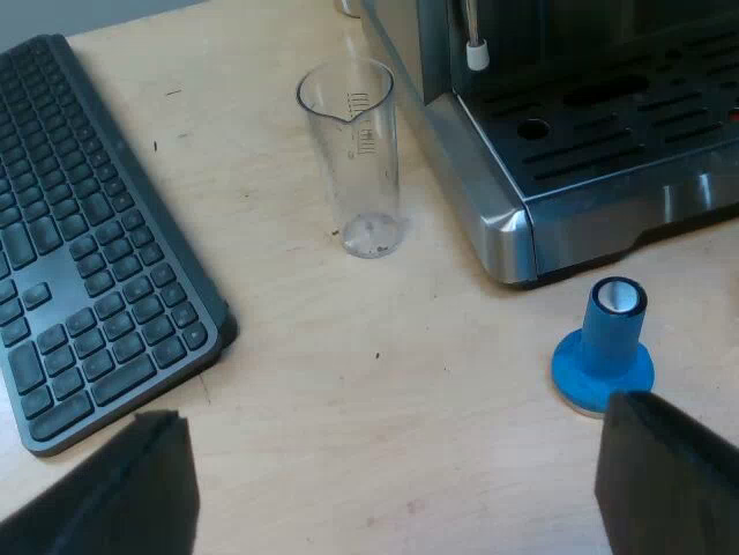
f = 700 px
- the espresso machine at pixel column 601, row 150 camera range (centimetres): 40.2
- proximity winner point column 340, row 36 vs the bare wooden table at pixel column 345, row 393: bare wooden table at pixel column 345, row 393
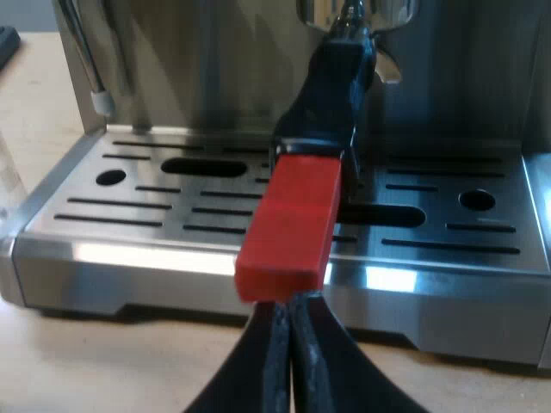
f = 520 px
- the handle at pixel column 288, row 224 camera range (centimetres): 13.7
